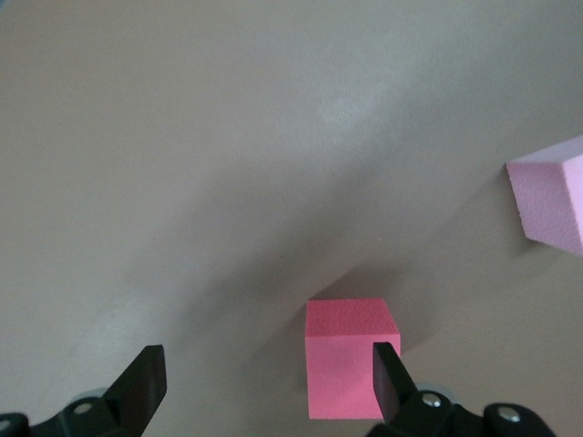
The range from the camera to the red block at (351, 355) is 8.4 inches.
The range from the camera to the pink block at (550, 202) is 8.7 inches.
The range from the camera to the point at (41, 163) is 10.8 inches.
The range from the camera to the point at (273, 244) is 10.8 inches.
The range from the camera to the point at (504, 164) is 10.0 inches.
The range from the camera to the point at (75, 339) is 11.7 inches.
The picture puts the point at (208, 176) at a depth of 10.6 inches.
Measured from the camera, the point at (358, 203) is 10.4 inches away.
